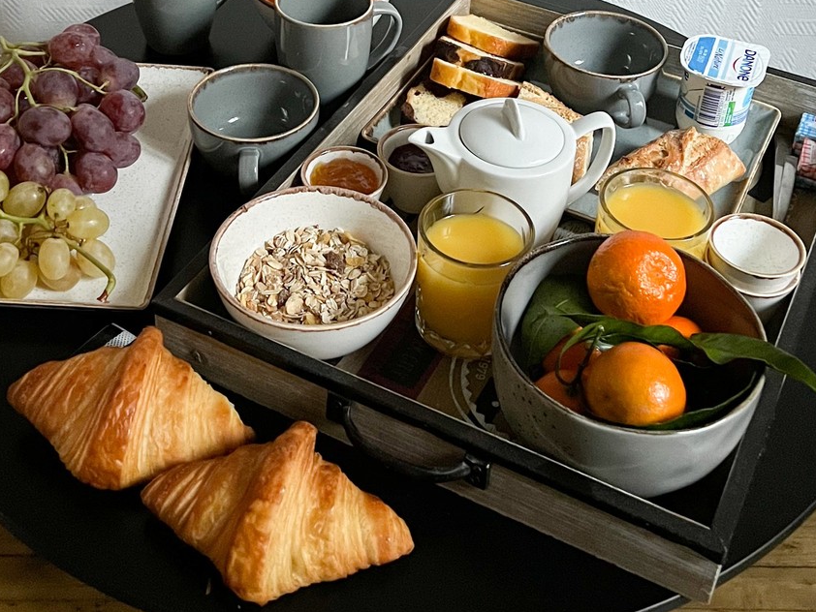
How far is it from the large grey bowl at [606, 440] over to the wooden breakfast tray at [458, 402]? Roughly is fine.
Approximately 13 cm.
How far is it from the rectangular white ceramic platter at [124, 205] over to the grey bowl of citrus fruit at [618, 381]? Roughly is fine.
Approximately 41 cm.
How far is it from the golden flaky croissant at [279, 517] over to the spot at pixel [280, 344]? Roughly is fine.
Approximately 12 cm.
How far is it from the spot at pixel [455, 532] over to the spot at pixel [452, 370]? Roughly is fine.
Approximately 11 cm.
